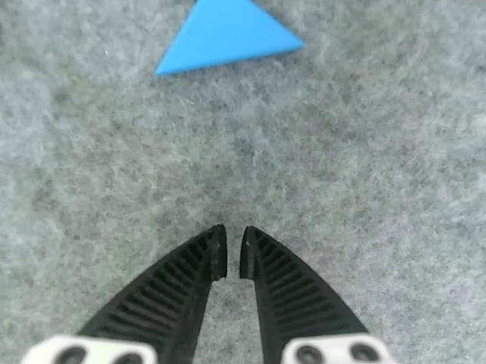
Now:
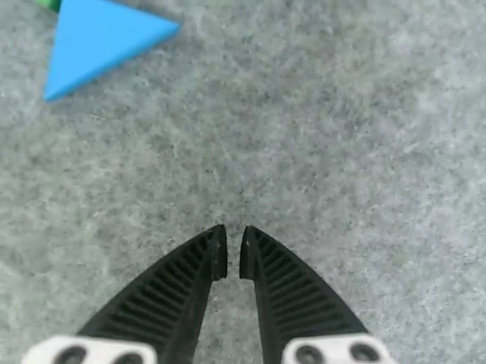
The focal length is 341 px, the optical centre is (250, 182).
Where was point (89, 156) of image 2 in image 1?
[171, 139]
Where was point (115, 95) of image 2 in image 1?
[216, 89]
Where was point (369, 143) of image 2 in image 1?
[427, 205]
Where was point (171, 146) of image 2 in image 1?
[252, 154]
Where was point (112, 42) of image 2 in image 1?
[238, 41]
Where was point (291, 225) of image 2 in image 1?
[335, 259]
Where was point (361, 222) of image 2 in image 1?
[397, 274]
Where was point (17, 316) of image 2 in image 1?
[45, 275]
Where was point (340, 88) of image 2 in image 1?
[420, 147]
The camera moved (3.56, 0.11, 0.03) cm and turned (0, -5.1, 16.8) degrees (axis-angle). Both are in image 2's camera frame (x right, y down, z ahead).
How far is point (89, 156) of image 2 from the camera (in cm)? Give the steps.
Match in image 1: (171, 139)
Lens distortion: small
Without the rotation = (171, 139) rotated by (0, 5.1, -16.8) degrees = (193, 160)
Shift in x = 193 - 89 = 104 px
Pixels from centre = 193 - 250 = -57 px
Depth = (focal length × move right - pixels from centre × move ahead) / shift = (341 × 3.56 - (-57) × 0.03) / 104 = (1213.96 - (-1.71)) / 104 = 1215.67 / 104 = 11.7 cm
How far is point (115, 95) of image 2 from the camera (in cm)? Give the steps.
Match in image 1: (216, 89)
Lens distortion: small
Without the rotation = (216, 89) rotated by (0, 5.1, -16.8) degrees = (221, 99)
Shift in x = 221 - 115 = 106 px
Pixels from centre = 221 - 250 = -29 px
Depth = (focal length × move right - pixels from centre × move ahead) / shift = (341 × 3.56 - (-29) × 0.03) / 106 = (1213.96 - (-0.87)) / 106 = 1214.83 / 106 = 11.5 cm
